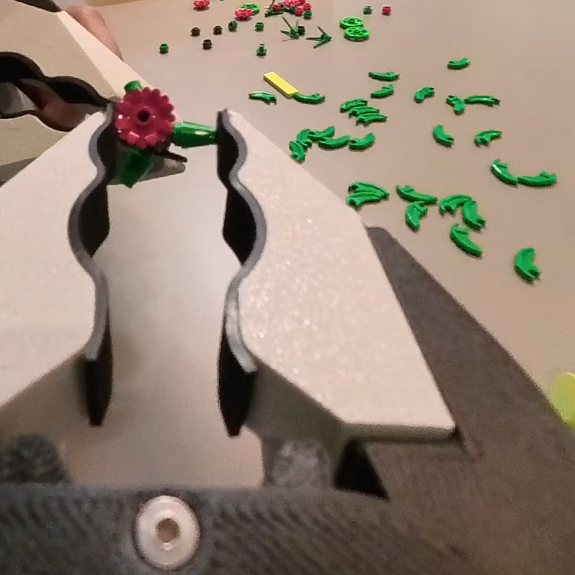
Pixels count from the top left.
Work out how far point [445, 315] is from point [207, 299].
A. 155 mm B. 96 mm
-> A.
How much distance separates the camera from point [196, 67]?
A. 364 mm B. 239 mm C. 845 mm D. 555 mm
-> A.
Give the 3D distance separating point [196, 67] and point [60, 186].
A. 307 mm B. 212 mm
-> A.
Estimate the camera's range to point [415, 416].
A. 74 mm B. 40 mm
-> A.
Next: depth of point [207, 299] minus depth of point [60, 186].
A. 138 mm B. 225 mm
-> A.
